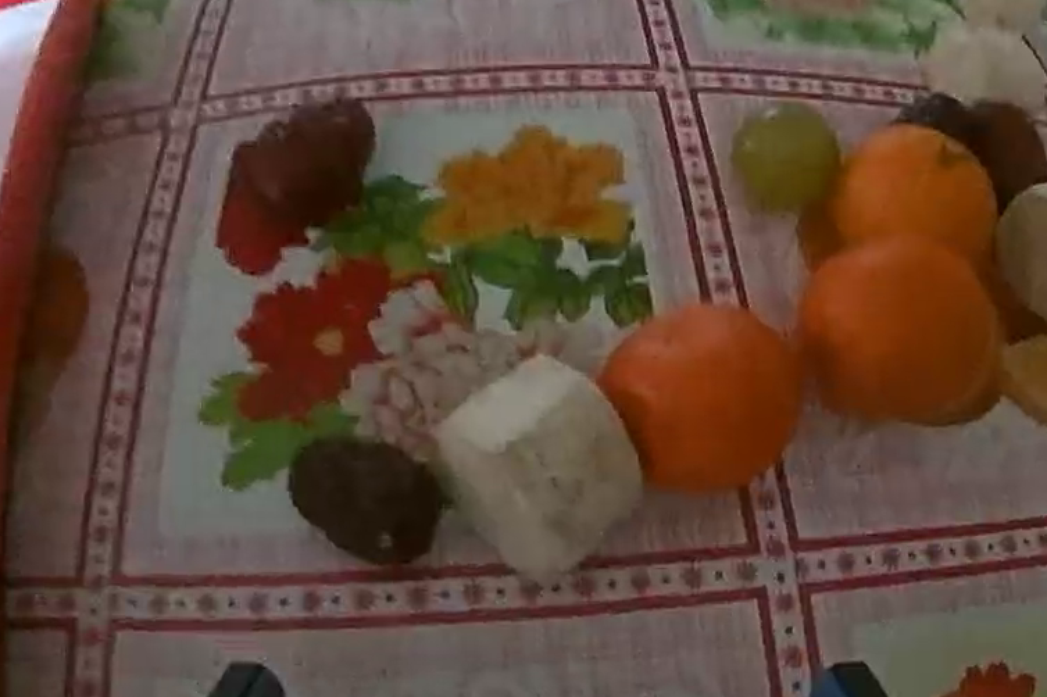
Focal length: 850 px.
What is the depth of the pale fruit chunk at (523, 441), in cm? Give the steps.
Actual size ≈ 2.9 cm
Opposite edges: (481, 389), (600, 538)
Size in pixels = √((600 - 481)² + (538 - 389)²) = 191 px
Depth = focal length · actual size / size in pixels = 850 · 2.9 / 191 = 12.9 cm
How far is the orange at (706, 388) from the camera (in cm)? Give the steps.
Actual size ≈ 3.0 cm
Opposite edges: (670, 313), (751, 479)
Size in pixels = √((751 - 670)² + (479 - 313)²) = 185 px
Depth = focal length · actual size / size in pixels = 850 · 3.0 / 185 = 13.8 cm
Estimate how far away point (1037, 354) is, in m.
0.168
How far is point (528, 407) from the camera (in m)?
0.127
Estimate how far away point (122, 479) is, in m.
0.147
